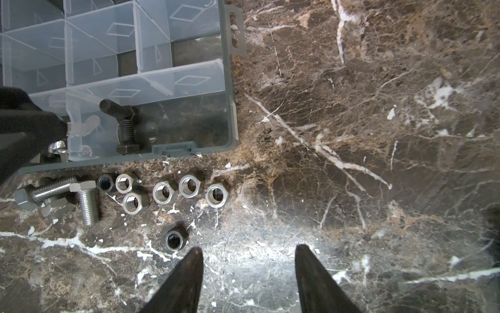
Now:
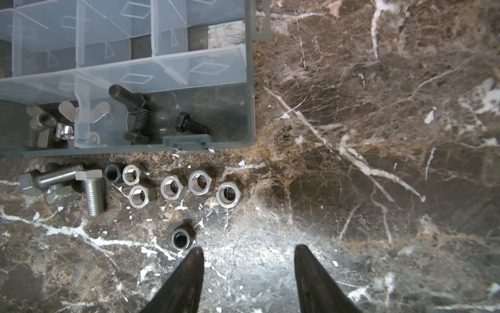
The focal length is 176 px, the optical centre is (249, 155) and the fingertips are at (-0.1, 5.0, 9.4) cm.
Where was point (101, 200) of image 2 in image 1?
[96, 209]
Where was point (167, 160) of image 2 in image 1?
[158, 167]
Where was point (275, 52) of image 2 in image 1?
[253, 61]
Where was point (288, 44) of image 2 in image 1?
[264, 54]
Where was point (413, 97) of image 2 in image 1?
[376, 97]
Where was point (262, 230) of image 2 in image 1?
[250, 226]
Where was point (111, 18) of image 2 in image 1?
[98, 37]
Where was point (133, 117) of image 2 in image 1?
[121, 128]
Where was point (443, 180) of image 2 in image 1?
[406, 168]
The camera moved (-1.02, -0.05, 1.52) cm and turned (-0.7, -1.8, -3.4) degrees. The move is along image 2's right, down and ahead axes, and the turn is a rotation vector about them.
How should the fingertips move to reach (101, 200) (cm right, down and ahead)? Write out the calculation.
Match in image 1: (96, 209)
Lens distortion: small
Without the rotation = (96, 209) rotated by (0.7, 1.8, 3.4) degrees = (103, 197)
Disparity in y = 197 - 200 = -3 px, too small to triangulate
Depth by eye ≈ 19.9 cm
Right of the camera ≈ -16.8 cm
Down from the camera ≈ 4.8 cm
Offset = (right, down, depth) - fingertips = (-16.8, 4.8, 19.9) - (-0.1, 5.0, 9.4) = (-16.7, -0.2, 10.5) cm
Between the fingers? no
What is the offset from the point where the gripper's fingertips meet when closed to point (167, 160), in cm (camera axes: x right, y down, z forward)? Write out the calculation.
Match in image 1: (158, 167)
Lens distortion: small
Without the rotation = (158, 167) rotated by (0.7, 1.8, 3.4) degrees = (164, 160)
Disparity in x = 164 - 167 = -3 px, too small to triangulate
Depth by eye ≈ 19.6 cm
Right of the camera = (x - centre x) · depth / focal length = (167 - 249) · 19.6 / 176 = -9.1 cm
Down from the camera = (y - centre y) · depth / focal length = (160 - 155) · 19.6 / 176 = 0.6 cm
Offset = (right, down, depth) - fingertips = (-9.1, 0.6, 19.6) - (-0.1, 5.0, 9.4) = (-9.0, -4.4, 10.2) cm
Between the fingers? no
